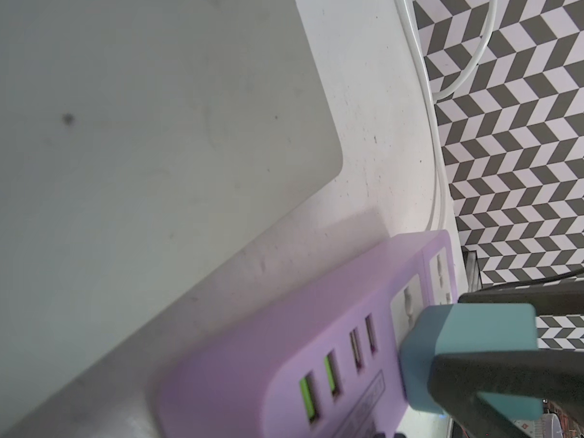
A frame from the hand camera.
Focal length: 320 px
Query: Is pixel (158, 82) nearer the camera than pixel (248, 13) is?
Result: yes
Query: Determine whether the strip seen at (285, 340) is positioned at a distance of less than 40mm from the camera.
Result: no
Query: I need the depth offset of pixel (549, 116) relative to pixel (206, 410), please. Answer in a sentence.
Result: Taking pixel (206, 410) as the reference, pixel (549, 116) is farther away by 248mm.
Query: Could you estimate how far pixel (527, 364) is from the camera? Answer in a sentence.
Result: The depth of pixel (527, 364) is 75mm.
